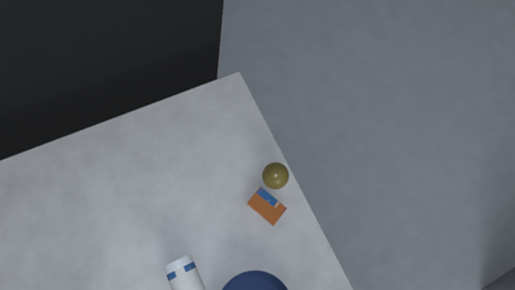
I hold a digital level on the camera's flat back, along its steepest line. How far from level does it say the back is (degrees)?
20

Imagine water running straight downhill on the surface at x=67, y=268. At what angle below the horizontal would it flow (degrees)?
0

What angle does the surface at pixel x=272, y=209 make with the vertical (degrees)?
90

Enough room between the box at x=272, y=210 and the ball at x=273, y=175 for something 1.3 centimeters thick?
no

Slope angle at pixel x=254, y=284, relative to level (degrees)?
0

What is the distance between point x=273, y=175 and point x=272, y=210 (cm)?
7.7

